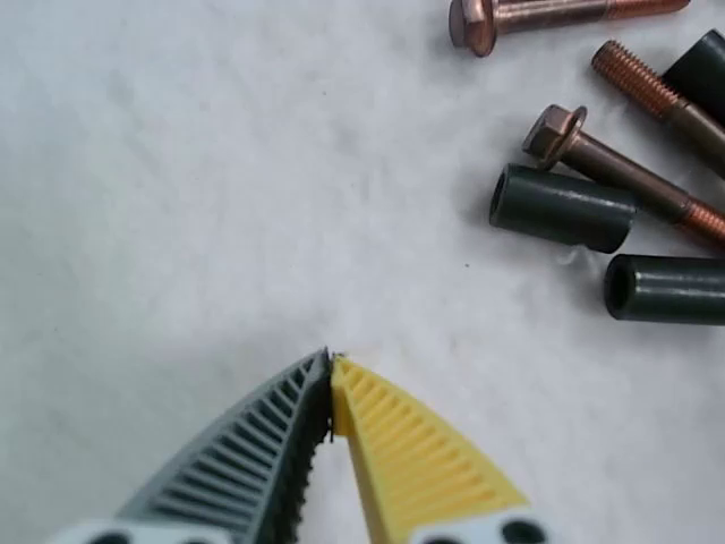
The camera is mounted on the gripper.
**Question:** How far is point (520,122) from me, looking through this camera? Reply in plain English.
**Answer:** 0.156m.

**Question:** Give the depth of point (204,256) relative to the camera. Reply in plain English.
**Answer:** Maybe 0.151m.

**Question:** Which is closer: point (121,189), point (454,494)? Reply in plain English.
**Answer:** That's point (454,494).

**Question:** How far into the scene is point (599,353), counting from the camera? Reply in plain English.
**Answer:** Close to 0.141m.

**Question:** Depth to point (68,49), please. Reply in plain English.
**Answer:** Looks like 0.167m.

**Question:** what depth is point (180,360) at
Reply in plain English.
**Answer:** It's 0.145m away.

